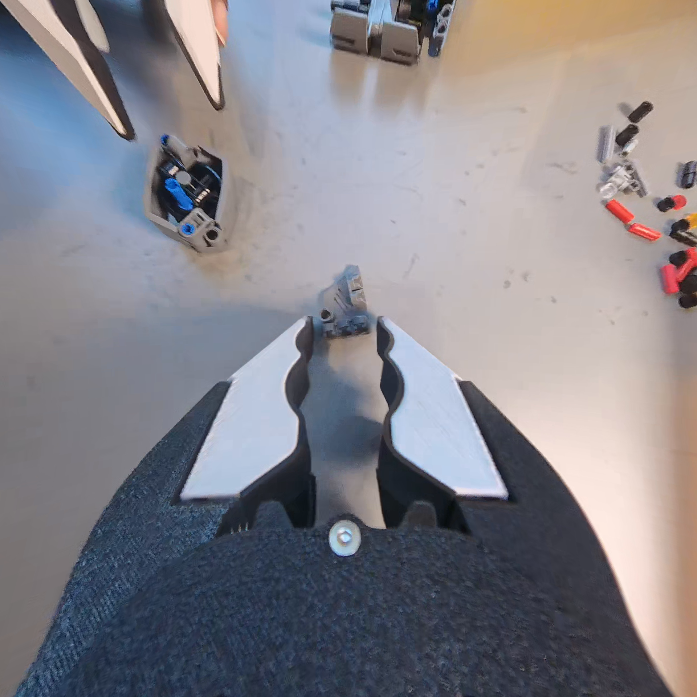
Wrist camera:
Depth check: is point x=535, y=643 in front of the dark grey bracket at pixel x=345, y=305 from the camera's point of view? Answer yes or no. yes
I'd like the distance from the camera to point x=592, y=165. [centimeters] 17.8 cm
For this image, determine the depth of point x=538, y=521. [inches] 2.3 in
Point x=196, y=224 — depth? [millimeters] 138 mm
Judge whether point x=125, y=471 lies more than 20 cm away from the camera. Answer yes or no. no
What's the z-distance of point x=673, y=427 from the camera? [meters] 0.156 m
